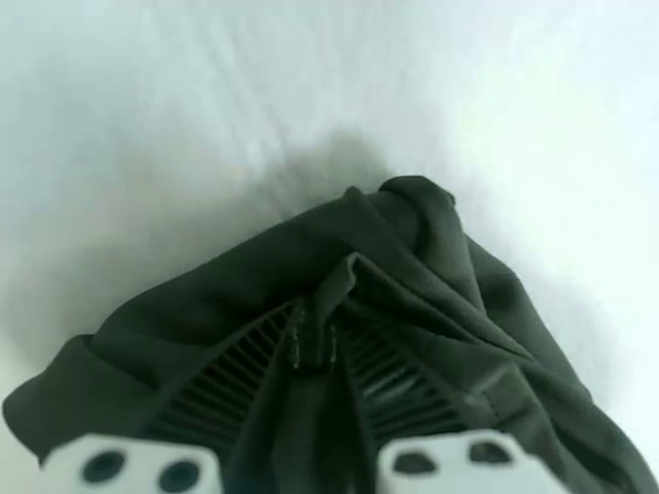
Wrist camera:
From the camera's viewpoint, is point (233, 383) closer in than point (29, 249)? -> yes
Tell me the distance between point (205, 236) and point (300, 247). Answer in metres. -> around 0.034 metres
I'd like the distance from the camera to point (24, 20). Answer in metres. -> around 0.123 metres
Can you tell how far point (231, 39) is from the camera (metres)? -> around 0.128 metres
